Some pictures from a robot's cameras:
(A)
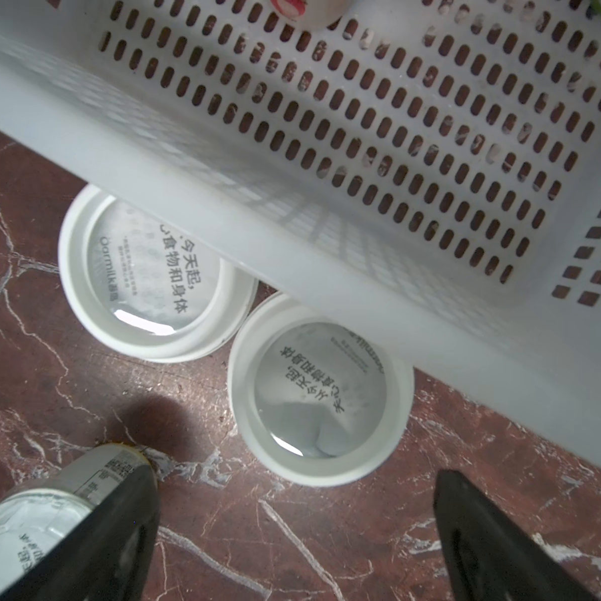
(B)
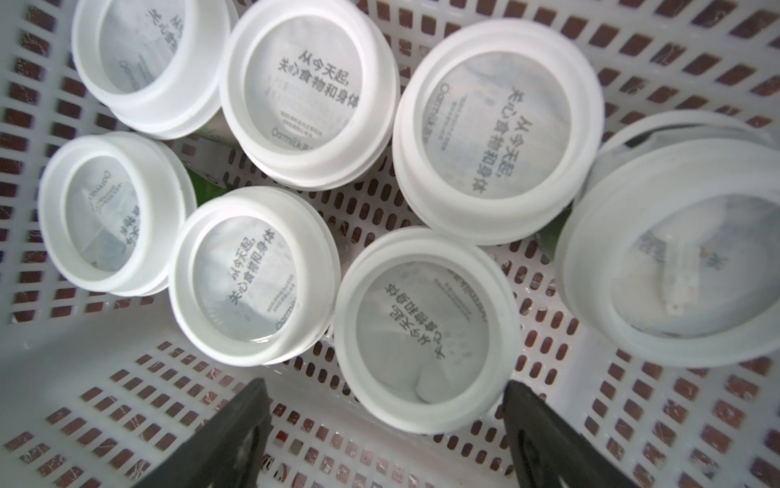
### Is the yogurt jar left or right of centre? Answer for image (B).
Left

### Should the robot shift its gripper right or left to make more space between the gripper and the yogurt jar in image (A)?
Right

